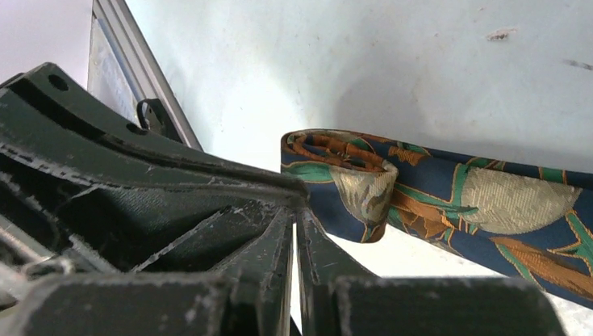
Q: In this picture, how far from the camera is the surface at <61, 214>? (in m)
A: 0.12 metres
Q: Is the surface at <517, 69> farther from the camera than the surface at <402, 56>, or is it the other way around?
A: The surface at <402, 56>
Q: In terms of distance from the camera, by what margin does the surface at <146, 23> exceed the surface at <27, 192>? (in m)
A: 0.26 metres
